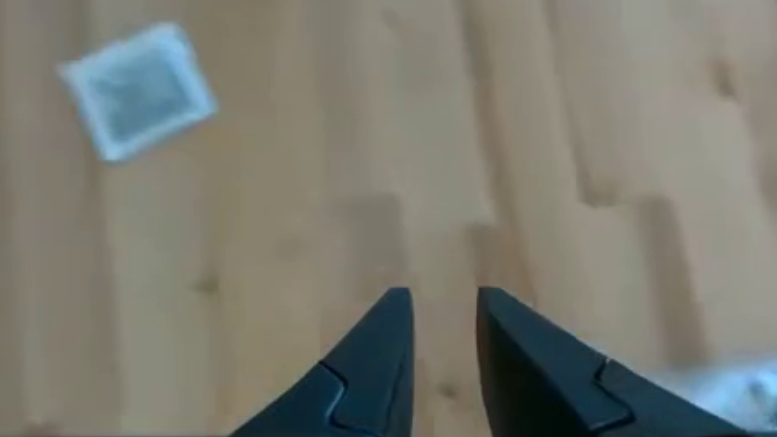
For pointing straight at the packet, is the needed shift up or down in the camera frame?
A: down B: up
B

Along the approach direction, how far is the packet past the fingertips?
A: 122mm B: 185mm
B

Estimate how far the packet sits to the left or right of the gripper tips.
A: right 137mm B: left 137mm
B

